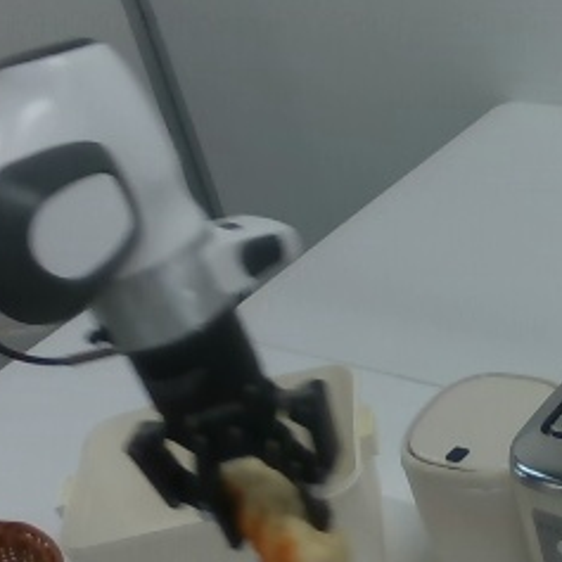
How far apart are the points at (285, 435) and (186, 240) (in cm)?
15.9
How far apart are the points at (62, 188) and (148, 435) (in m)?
0.235
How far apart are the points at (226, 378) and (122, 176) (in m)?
0.148
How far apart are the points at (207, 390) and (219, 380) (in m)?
0.009
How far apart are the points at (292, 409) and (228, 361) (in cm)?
5.6
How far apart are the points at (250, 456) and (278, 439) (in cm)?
2.5
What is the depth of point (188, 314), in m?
0.860
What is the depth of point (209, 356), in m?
0.882
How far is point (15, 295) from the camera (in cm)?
75.1
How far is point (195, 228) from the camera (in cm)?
86.9
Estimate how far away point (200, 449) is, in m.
0.930
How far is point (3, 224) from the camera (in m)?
0.741
